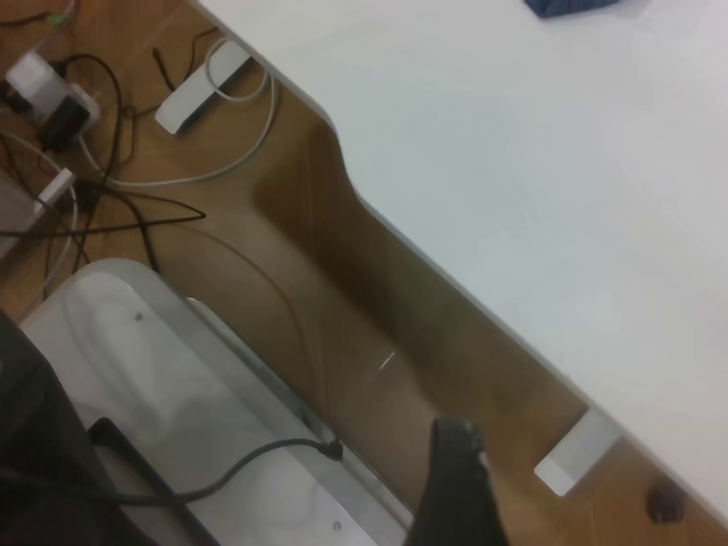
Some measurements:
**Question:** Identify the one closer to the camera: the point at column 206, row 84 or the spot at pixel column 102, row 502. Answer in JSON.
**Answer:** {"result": "spot at pixel column 102, row 502"}

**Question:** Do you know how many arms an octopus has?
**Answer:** An octopus has eight arms.

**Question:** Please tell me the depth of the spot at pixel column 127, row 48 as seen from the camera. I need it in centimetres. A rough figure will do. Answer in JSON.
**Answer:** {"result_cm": 165}

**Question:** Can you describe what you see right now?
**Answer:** I see the edge of a white tabletop over a brown floor, with tangled cables on the floor and another white surface with a black cable at the lower left.

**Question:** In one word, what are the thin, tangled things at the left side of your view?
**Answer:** Cables

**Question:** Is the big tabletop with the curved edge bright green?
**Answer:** No, it's white.

